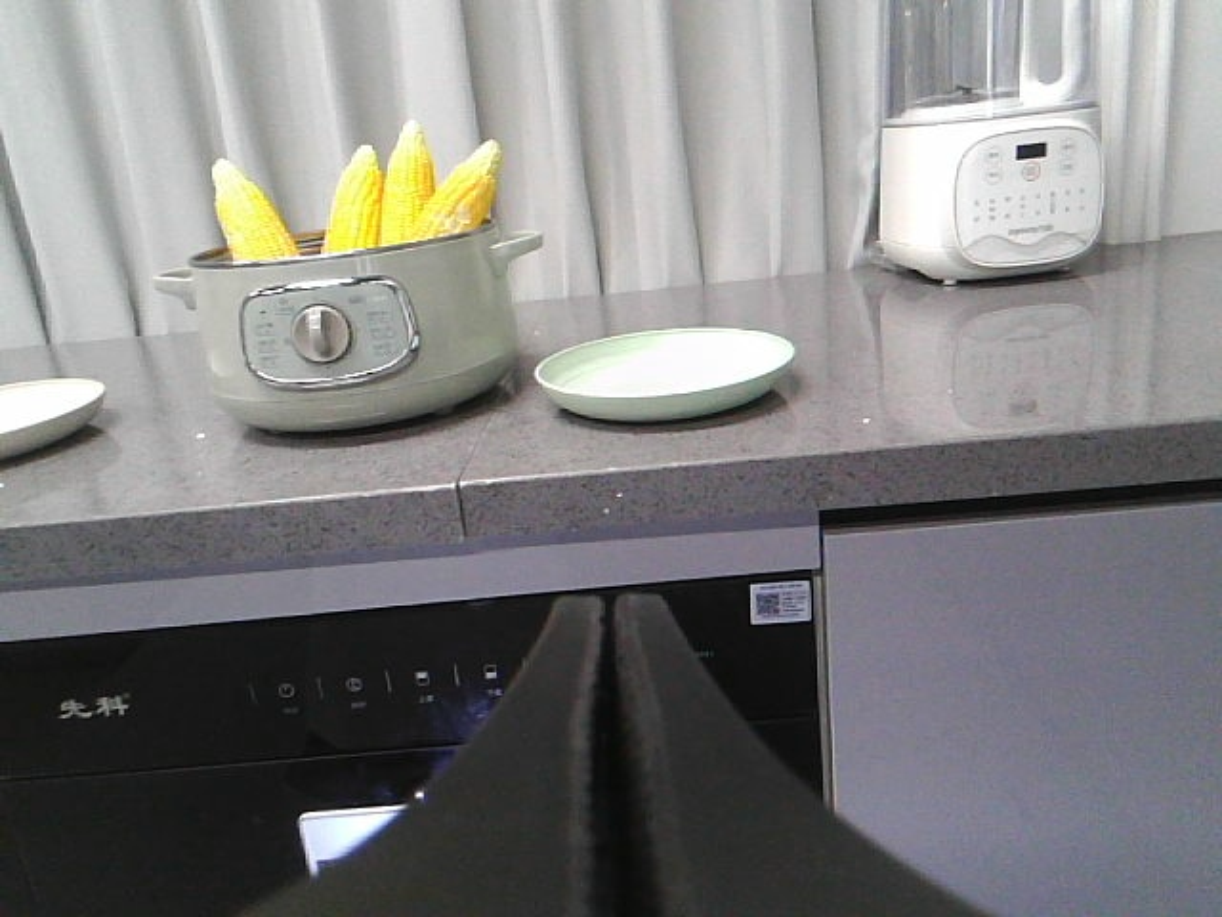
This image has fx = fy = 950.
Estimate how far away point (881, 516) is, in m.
0.61
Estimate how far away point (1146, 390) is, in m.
0.63
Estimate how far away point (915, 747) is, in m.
0.66
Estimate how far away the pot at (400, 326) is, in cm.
70.4
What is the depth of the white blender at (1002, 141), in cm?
95.9
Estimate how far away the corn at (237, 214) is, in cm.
76.0
